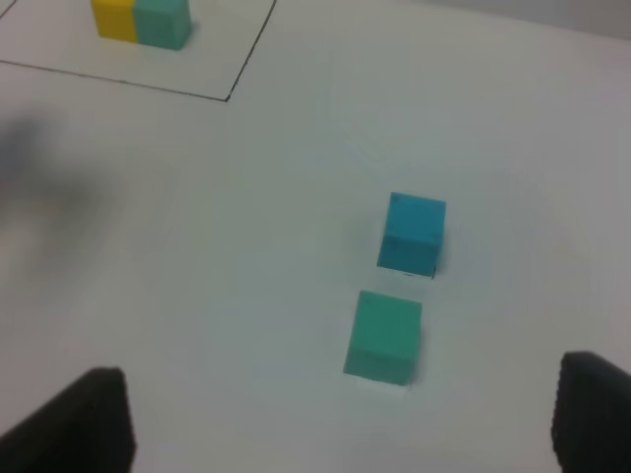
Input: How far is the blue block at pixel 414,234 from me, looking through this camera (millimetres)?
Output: roughly 396 mm
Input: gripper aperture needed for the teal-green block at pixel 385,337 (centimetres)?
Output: roughly 4.0 cm
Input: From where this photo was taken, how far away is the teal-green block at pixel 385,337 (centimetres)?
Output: roughly 34.9 cm
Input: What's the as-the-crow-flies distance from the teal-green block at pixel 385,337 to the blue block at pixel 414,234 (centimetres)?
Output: roughly 8.1 cm
